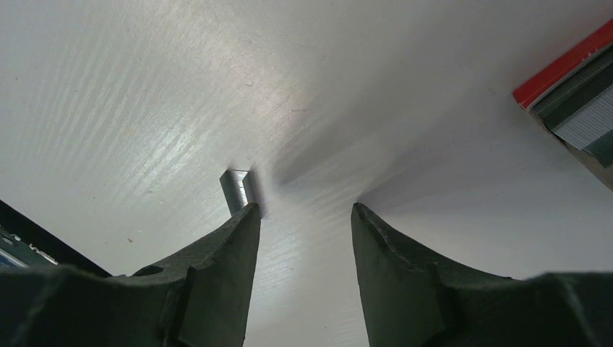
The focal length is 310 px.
Query: What's the depth of the small red-and-white box at [575, 87] in this frame (millimeters)? No need to be exact.
Result: 91
Query: Farther one, the staples at [238, 191] or the point at [185, 41]?
Result: staples at [238, 191]
Query: What's the range from the camera to the point at [414, 308] (millimeters)? No need to be exact.
Result: 64
Query: Work out how far the point at [203, 84] is from the camera's viewpoint. Give it in millimeters. No need to be exact.
Result: 132
Query: Find the distance between the point at [181, 83] and the camera. Give it in millimeters. No need to be exact.
Result: 134
